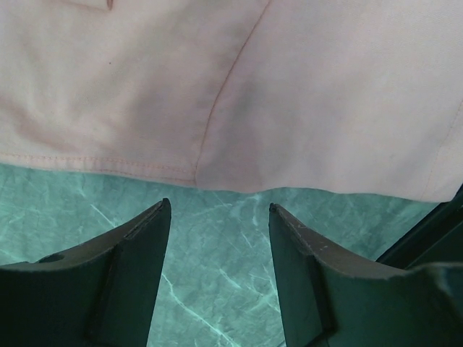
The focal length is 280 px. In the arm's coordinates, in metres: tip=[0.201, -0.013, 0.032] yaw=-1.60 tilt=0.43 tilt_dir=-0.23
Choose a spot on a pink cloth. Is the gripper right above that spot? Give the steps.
Pink cloth: pixel (241, 95)
Going straight down, the gripper lands at: (217, 184)
Error right in the image ≈ 0.014 m
Error up in the image ≈ 0.053 m
Image right, in the arm's axes = (cos(yaw), sin(yaw)) = (cos(-1.60), sin(-1.60)) = (-0.029, -1.000)
Image up, in the arm's axes = (-sin(yaw), cos(yaw)) = (1.000, -0.029)
Move = error right × image right + error up × image up = 0.014 × (-0.029, -1.000) + 0.053 × (1.000, -0.029) = (0.053, -0.016) m
Goal = tip + move = (0.201, -0.013) + (0.053, -0.016) = (0.254, -0.029) m
Distance to move = √(0.053² + (-0.016)²) = 0.055 m
Lined up (within 0.02 m)? 0.055 ≥ 0.02, so no
